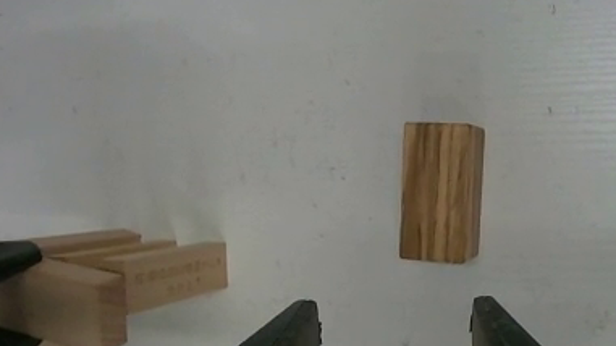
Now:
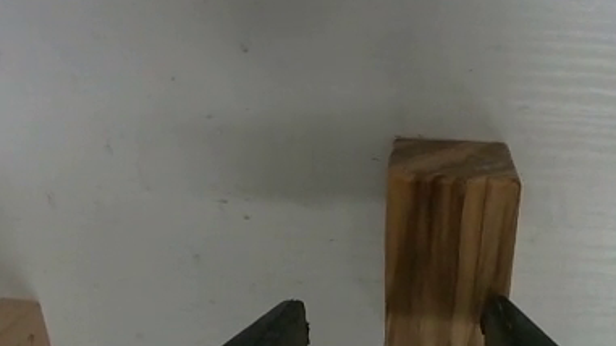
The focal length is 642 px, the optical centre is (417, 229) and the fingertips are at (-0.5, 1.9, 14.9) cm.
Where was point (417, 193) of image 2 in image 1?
[418, 131]
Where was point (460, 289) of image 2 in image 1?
[440, 186]
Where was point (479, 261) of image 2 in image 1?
[449, 168]
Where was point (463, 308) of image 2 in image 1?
[442, 198]
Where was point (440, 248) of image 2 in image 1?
[430, 162]
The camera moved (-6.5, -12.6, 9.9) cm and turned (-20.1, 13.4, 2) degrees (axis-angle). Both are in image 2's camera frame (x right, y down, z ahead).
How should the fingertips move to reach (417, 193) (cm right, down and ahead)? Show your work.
Same point in image 1: (418, 131)
Lens distortion: small
Corrected for the turn = (418, 131) rotated by (20.1, -13.4, -2) degrees = (245, -129)
Parallax in y = -129 - 193 = -322 px
Pixels from centre = -129 - 229 = -358 px
Depth = (focal length · move down - pixels from centre · move ahead) / parallax = (642 · (-12.6) - (-358) · 9.9) / (-322) = (-8089.2 - (-3544.2)) / (-322) = -4545 / (-322) = 14.1 cm
Right of the camera = (x - centre x) · depth / focal length = (417 - 417) · 14.1 / 642 = 0.0 cm
Down from the camera = (y - centre y) · depth / focal length = (193 - 229) · 14.1 / 642 = -0.8 cm
Offset = (right, down, depth) - fingertips = (0.0, -0.8, 14.1) - (-0.5, 1.9, 14.9) = (0.5, -2.7, -0.8) cm
Between the fingers? no
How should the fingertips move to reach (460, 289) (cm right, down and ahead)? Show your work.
Same point in image 1: (440, 186)
Lens distortion: small
Corrected for the turn = (440, 186) rotated by (20.1, -13.4, -2) degrees = (276, -59)
Parallax in y = -59 - 289 = -348 px
Pixels from centre = -59 - 229 = -288 px
Depth = (focal length · move down - pixels from centre · move ahead) / parallax = (642 · (-12.6) - (-288) · 9.9) / (-348) = (-8089.2 - (-2851.2)) / (-348) = -5238 / (-348) = 15.1 cm
Right of the camera = (x - centre x) · depth / focal length = (460 - 417) · 15.1 / 642 = 1.0 cm
Down from the camera = (y - centre y) · depth / focal length = (289 - 229) · 15.1 / 642 = 1.4 cm
Offset = (right, down, depth) - fingertips = (1.0, 1.4, 15.1) - (-0.5, 1.9, 14.9) = (1.5, -0.5, 0.2) cm
Between the fingers? maybe
